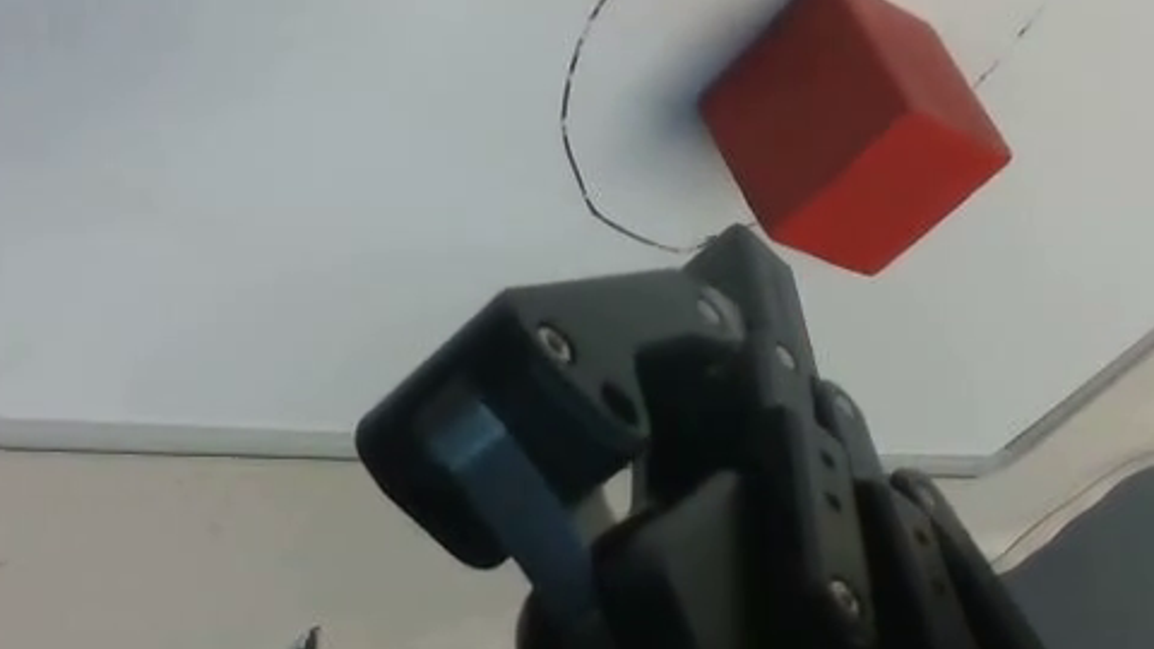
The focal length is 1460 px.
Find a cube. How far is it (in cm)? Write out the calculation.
Location: (857, 121)
Edge pixels: (763, 27), (931, 228)
Size in the image = √((931 − 763)² + (228 − 27)²) = 262 px
Real size ≈ 6.9 cm
Depth = focal length × real size ÷ size in the image = 1460 × 6.9 ÷ 262 = 38.5 cm
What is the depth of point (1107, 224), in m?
0.535
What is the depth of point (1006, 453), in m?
0.698
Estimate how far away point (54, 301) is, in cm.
39.3
